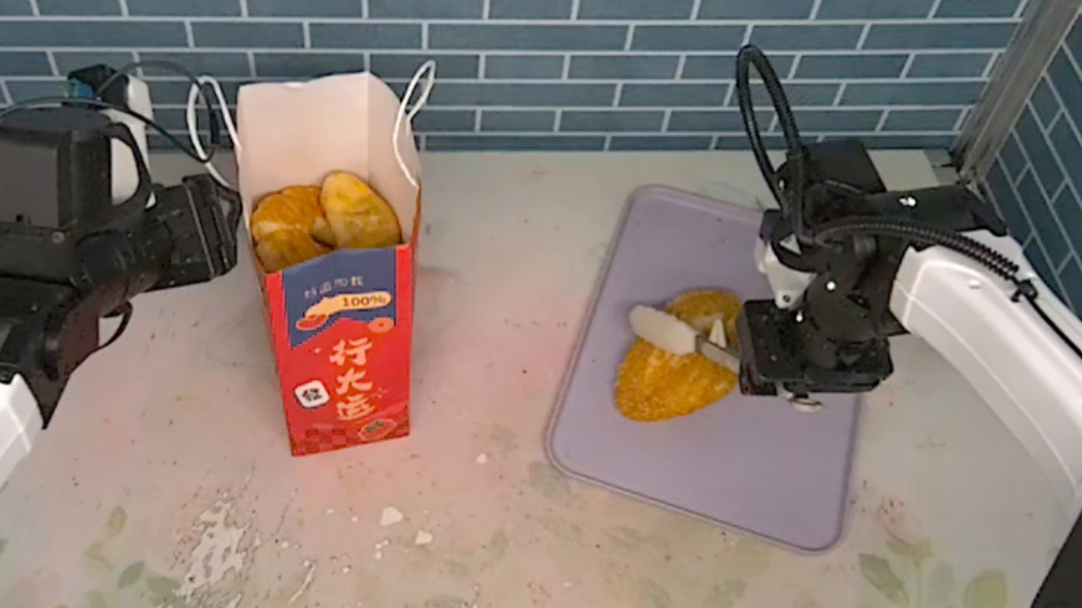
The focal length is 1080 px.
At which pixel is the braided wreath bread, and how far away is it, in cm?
(282, 237), 97.1 cm
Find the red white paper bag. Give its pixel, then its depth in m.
(325, 172), 1.021 m
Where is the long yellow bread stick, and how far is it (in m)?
(352, 215), 0.987 m
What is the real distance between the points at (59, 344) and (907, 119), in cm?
104.7
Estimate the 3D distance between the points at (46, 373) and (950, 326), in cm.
49.0
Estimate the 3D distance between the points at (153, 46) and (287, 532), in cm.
54.7
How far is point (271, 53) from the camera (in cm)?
118.4
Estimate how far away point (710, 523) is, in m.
0.951
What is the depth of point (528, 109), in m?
1.243
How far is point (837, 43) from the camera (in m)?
1.175
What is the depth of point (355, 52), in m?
1.179
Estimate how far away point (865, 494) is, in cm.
97.4
